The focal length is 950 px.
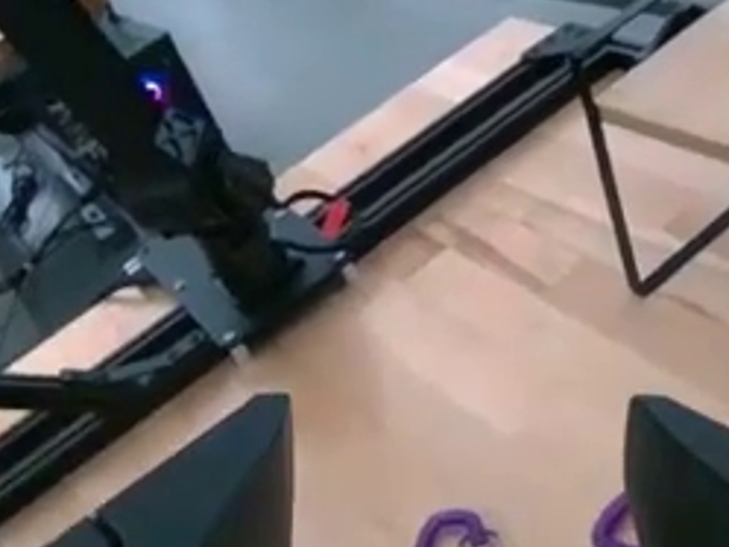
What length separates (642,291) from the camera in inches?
24.52

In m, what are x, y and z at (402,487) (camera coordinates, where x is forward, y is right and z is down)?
(0.575, 0.023, 0.129)

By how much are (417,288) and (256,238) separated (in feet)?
0.417

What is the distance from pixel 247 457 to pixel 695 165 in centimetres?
66.8

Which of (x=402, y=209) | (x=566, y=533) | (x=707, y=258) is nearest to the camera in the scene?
(x=566, y=533)

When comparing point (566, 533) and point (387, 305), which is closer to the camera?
point (566, 533)

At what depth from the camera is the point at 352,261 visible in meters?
0.767

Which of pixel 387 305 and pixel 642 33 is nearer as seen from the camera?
pixel 387 305

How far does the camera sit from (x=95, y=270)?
2503mm

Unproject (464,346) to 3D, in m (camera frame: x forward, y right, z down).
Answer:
(0.649, 0.068, 0.050)

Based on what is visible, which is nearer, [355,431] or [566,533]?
[566,533]

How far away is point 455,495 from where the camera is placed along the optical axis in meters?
0.556

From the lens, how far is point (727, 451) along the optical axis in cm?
8.7

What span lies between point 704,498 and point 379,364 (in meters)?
0.583

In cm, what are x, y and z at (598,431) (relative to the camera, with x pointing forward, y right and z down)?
(55.2, 13.7, 9.2)

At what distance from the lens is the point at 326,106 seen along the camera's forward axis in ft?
10.008

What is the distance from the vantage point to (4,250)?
2.671 m

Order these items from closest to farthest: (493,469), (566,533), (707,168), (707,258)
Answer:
(566,533), (493,469), (707,258), (707,168)

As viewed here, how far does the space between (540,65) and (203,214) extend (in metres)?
0.357

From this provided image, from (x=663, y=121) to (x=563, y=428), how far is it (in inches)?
7.37

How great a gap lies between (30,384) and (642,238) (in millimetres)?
442

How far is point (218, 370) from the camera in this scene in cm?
73.6

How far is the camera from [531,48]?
88.9 cm
